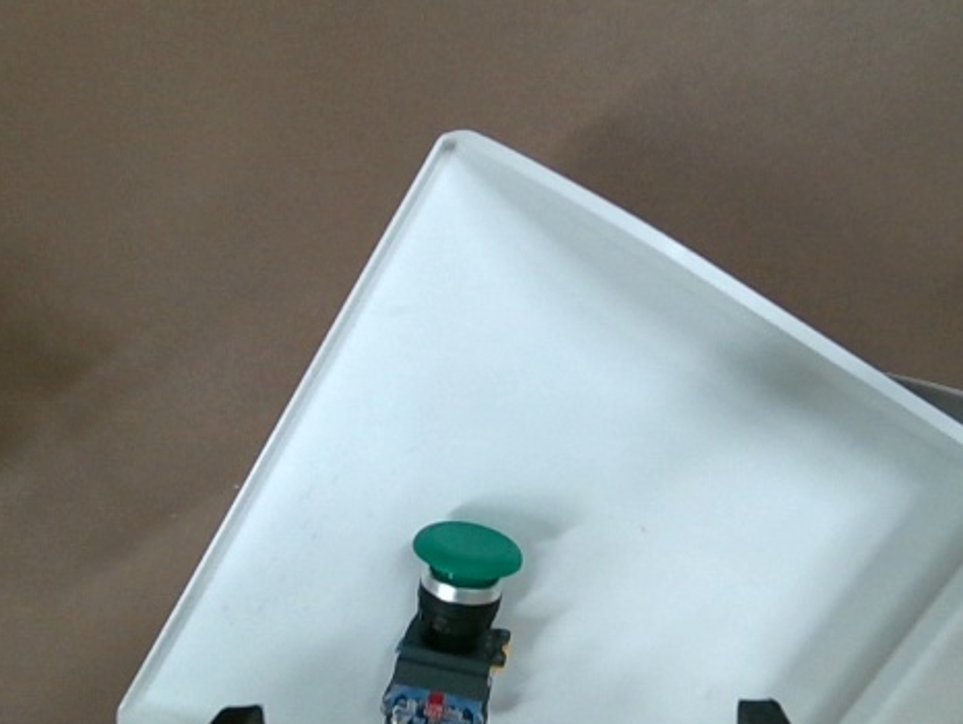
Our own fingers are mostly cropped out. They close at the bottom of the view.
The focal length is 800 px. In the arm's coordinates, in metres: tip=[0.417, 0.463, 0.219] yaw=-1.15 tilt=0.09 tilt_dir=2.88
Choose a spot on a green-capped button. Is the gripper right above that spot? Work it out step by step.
Green-capped button: pixel (463, 555)
Going straight down, the gripper lands at: (543, 515)
Gap right in the image ≈ -0.027 m
Gap up in the image ≈ -0.006 m
Image right, in the arm's axes = (cos(yaw), sin(yaw)) = (cos(-1.15), sin(-1.15)) = (0.408, -0.913)
Image up, in the arm's axes = (-sin(yaw), cos(yaw)) = (0.913, 0.408)
Move = gap right × image right + gap up × image up = -0.027 × (0.408, -0.913) + (-0.006) × (0.913, 0.408) = (-0.016, 0.022) m
Goal = tip + move = (0.417, 0.463) + (-0.016, 0.022) = (0.401, 0.485) m
Length of the move = √((-0.016)² + 0.022²) = 0.027 m
Lined up (within 0.02 m)? 0.027 ≥ 0.02, so no
